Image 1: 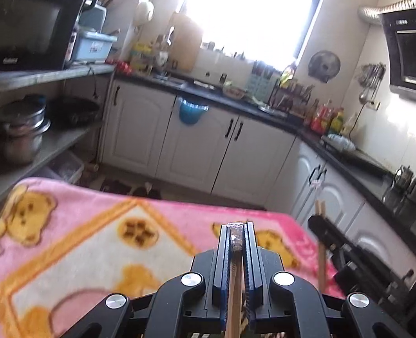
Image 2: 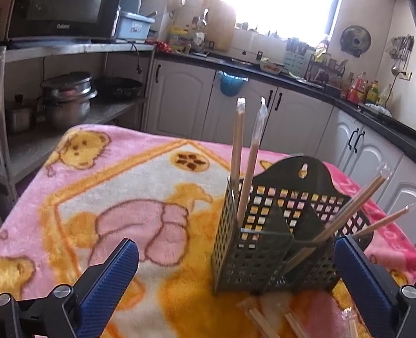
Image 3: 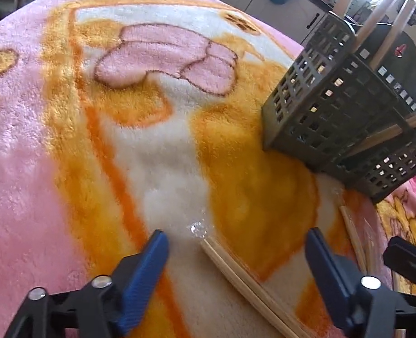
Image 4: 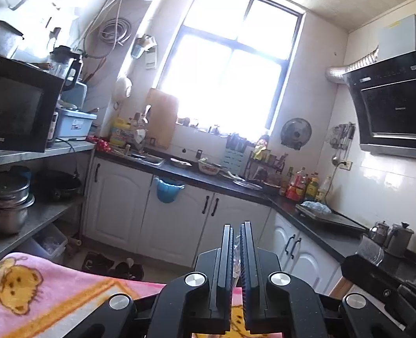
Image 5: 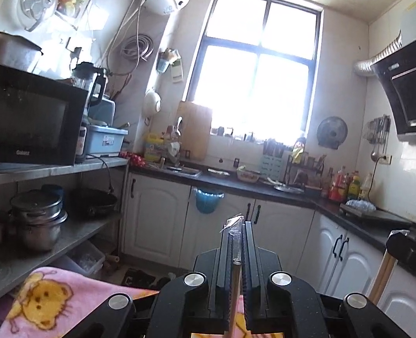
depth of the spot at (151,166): 5.2 ft.
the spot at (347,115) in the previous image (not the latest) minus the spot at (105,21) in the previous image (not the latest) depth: 1.4 ft.
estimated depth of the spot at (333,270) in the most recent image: 3.5 ft.
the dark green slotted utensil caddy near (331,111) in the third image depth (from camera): 0.5 ft.
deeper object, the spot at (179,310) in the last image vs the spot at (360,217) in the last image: The spot at (360,217) in the last image.
